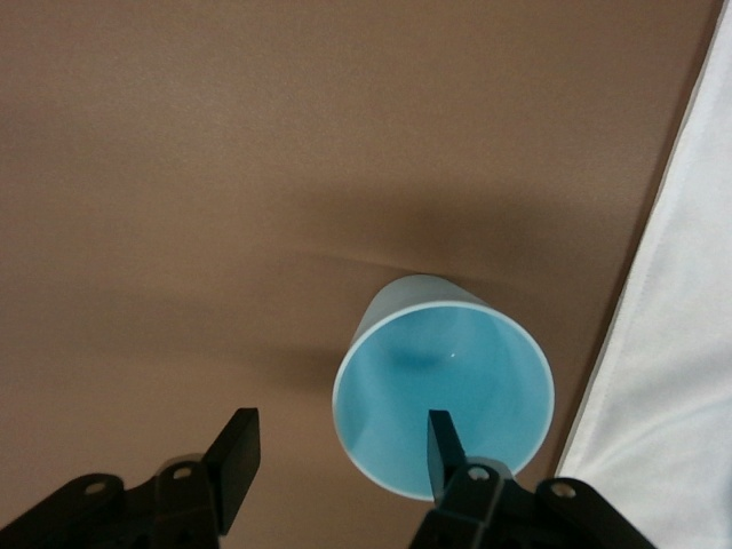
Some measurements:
I need to know whether the cup is less than 6.2 centimetres from the hand's fingertips.
no
